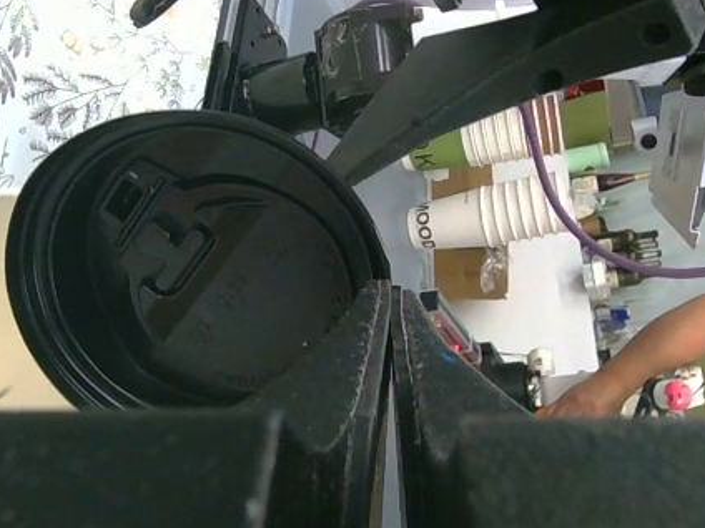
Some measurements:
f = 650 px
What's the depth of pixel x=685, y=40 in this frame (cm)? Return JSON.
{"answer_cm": 16.6}
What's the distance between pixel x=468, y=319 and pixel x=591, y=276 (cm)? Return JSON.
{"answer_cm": 48.4}
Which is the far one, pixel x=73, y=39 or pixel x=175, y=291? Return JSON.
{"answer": "pixel x=73, y=39"}
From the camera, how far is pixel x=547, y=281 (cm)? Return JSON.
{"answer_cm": 247.3}
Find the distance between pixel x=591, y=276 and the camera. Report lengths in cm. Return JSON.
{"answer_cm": 237.2}
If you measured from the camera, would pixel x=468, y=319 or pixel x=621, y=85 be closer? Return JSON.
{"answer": "pixel x=621, y=85"}
